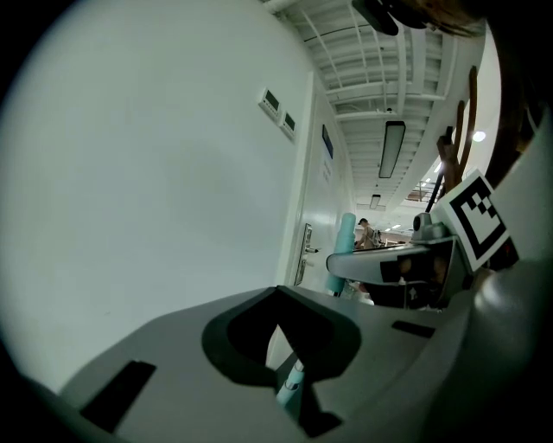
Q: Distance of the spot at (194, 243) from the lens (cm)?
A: 23.2 cm or so.
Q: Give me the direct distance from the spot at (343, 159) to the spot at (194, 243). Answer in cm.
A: 177.9 cm or so.
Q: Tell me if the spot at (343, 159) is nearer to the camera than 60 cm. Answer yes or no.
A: no
